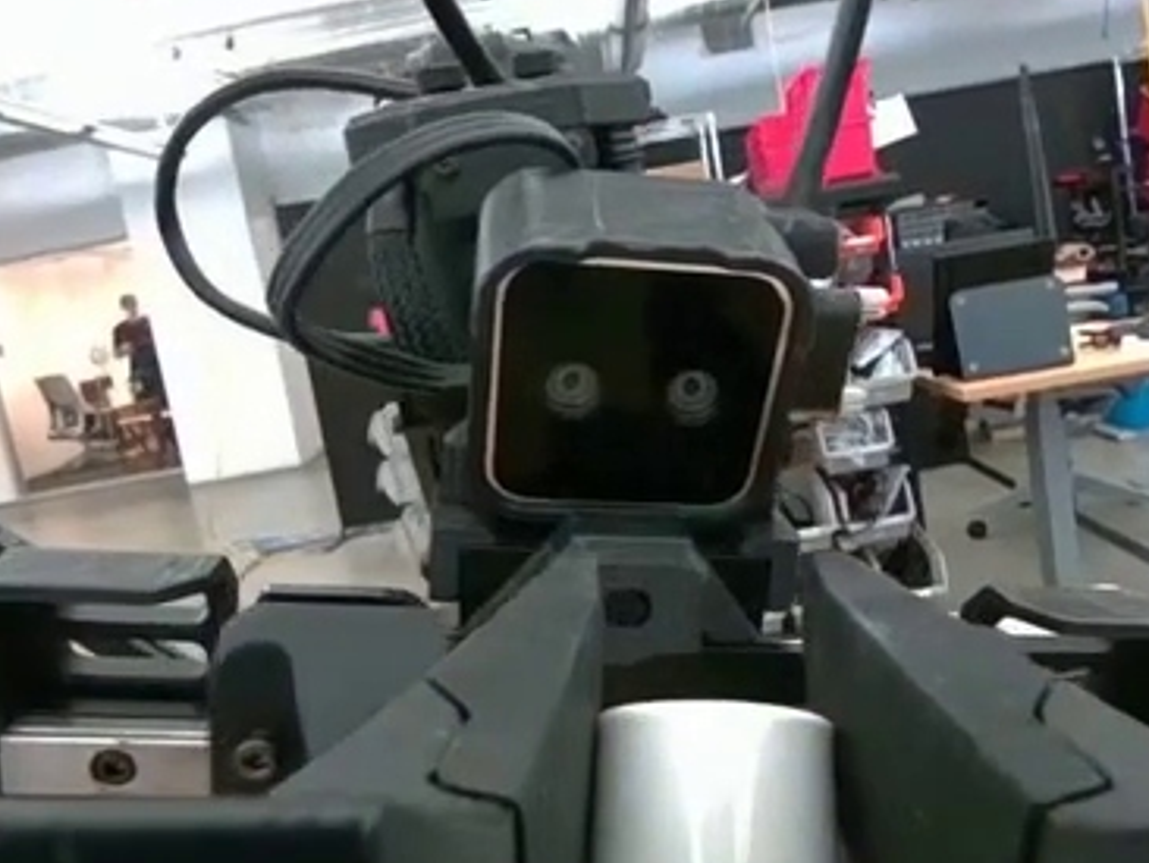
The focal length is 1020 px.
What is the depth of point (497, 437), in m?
0.159
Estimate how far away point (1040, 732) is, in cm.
6.6
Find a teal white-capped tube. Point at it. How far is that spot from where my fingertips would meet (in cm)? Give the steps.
Where the fingertips would meet: at (699, 594), depth ≈ 10.9 cm
Teal white-capped tube: at (711, 848), depth ≈ 8.3 cm
Ahead = object depth − fingertip depth = 8.3 − 10.9 = -2.6 cm
Right of the fingertips ≈ -0.1 cm
Down from the fingertips ≈ 1.7 cm
Distance = √(ahead² + right² + down²) = √((-2.6)² + (-0.1)² + 1.7²) = 3.1 cm
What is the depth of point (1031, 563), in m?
2.914
